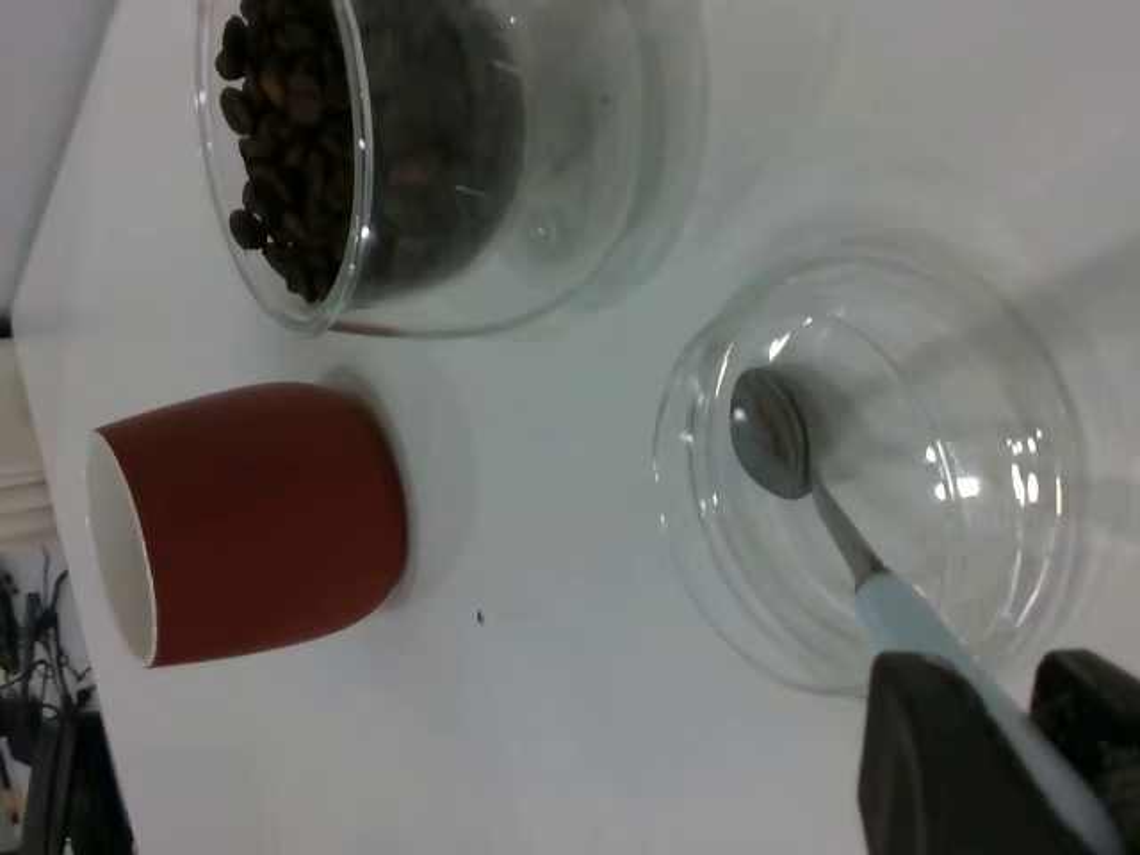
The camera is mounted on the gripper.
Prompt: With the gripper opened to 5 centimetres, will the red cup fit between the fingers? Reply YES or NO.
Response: NO

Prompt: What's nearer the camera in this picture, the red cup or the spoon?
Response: the spoon

